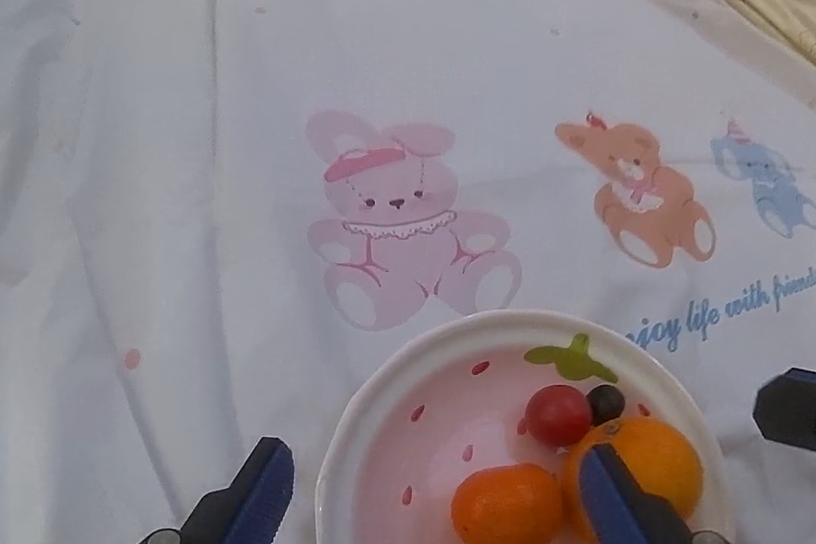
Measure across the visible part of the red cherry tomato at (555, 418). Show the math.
Actual span: about 3.0 cm
Edge pixels: (541, 443), (575, 388)
Apparent span = sqrt((575 - 541)^2 + (443 - 388)^2) = 65 px
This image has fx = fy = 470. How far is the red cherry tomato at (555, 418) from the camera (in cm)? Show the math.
Depth = focal length * actual span / apparent span = 470 * 3.0 / 65 = 21.7 cm
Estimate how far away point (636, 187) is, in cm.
29.5
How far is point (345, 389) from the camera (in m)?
0.21
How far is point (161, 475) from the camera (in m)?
0.17
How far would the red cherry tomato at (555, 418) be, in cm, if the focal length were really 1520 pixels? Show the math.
Depth = focal length * actual span / apparent span = 1520 * 3.0 / 65 = 70.2 cm
